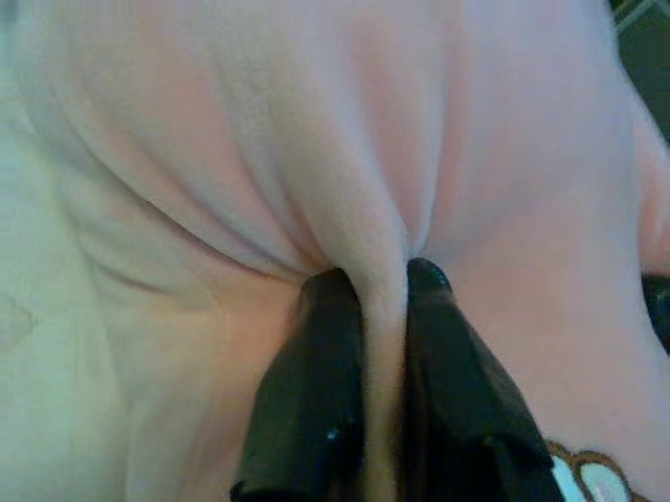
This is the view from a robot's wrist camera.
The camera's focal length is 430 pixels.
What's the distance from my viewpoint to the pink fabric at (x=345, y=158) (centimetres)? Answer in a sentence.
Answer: The pink fabric at (x=345, y=158) is at a depth of 7.3 cm.
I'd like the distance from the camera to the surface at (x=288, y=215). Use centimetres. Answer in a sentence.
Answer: The surface at (x=288, y=215) sits 8.4 cm from the camera.
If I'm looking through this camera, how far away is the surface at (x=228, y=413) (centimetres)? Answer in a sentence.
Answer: The range from the camera to the surface at (x=228, y=413) is 9.0 cm.
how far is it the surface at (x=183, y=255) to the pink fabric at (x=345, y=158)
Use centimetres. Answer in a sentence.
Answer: Between the surface at (x=183, y=255) and the pink fabric at (x=345, y=158), the distance is 4.7 cm.
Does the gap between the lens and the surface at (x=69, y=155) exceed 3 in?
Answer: Yes.
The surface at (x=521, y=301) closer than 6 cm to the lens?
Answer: No.
